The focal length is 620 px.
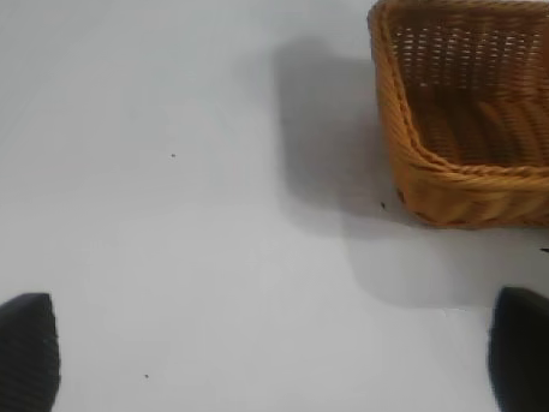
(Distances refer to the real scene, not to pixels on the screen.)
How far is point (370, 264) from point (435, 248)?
5.1 centimetres

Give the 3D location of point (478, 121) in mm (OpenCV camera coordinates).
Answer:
(168, -69, 510)

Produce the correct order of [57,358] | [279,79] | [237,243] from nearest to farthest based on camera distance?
[57,358]
[237,243]
[279,79]

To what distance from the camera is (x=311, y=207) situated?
1.478 feet

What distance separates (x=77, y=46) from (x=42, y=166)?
14.5 centimetres

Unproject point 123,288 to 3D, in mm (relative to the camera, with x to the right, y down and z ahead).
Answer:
(-97, 53, 399)

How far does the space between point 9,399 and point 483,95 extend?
1.638ft

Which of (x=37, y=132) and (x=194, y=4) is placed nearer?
(x=37, y=132)

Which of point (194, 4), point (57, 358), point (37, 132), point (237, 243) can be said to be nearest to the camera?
point (57, 358)

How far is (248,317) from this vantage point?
39.2 cm

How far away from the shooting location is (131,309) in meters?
0.39

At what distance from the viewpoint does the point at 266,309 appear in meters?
0.40

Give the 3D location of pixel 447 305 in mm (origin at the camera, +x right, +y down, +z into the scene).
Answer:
(114, 66, 408)

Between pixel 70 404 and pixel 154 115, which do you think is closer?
pixel 70 404

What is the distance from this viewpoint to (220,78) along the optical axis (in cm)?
53.5

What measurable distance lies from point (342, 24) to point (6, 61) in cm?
30.5

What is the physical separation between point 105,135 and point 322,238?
18.9 centimetres

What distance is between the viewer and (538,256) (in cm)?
43.8

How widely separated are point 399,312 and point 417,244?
58 mm

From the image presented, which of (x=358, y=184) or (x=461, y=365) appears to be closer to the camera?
(x=461, y=365)

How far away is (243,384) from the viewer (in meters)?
0.37

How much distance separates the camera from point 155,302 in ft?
1.29

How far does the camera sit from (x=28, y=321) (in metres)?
0.11
